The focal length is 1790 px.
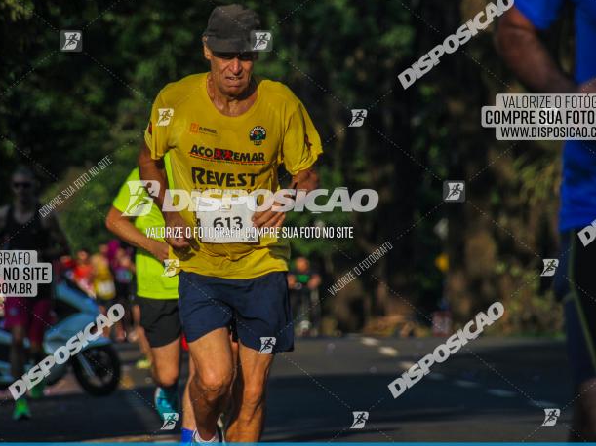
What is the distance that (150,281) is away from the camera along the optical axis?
10.2 meters

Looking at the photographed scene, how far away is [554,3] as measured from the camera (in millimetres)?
4951

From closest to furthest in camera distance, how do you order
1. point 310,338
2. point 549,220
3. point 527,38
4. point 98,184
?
point 527,38 → point 310,338 → point 549,220 → point 98,184

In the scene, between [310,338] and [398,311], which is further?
[398,311]

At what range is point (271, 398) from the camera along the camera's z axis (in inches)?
633

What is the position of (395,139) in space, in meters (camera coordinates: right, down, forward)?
(2.17, -1.86, 39.92)

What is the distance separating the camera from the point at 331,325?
43.1 metres

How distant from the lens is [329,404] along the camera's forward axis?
15.1 m

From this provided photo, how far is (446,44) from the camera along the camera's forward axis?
109 feet

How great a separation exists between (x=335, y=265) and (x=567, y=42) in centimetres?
1533

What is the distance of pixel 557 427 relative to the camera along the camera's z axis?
12481 mm

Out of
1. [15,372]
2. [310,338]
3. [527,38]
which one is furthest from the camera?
[310,338]

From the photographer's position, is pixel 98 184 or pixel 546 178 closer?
pixel 546 178

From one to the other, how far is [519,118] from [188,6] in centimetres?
866

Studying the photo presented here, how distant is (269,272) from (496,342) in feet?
58.4

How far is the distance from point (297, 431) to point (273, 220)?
5256 millimetres

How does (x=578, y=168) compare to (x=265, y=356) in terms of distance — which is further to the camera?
(x=265, y=356)

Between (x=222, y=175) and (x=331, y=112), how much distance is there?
34.2 m

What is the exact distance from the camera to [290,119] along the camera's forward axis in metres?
7.77

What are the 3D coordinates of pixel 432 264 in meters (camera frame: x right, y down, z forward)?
(4.33, 1.33, 57.60)

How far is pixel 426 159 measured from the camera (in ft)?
143

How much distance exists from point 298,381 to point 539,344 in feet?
21.7

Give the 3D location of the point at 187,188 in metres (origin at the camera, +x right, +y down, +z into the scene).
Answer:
(-0.48, -0.15, 7.75)
